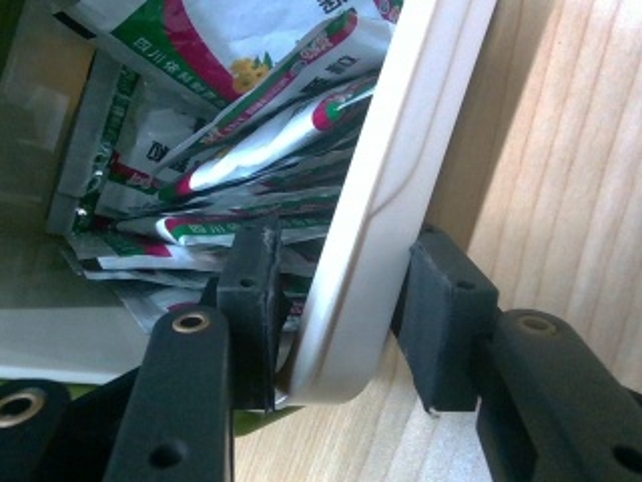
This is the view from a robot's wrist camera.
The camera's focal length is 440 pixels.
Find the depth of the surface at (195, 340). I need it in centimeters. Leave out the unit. 6.4
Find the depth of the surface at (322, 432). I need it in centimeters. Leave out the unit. 15.4
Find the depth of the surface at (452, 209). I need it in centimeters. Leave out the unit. 13.5
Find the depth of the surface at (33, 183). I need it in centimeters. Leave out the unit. 15.6
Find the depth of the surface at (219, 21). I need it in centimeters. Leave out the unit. 12.1
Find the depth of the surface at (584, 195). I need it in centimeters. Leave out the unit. 10.8
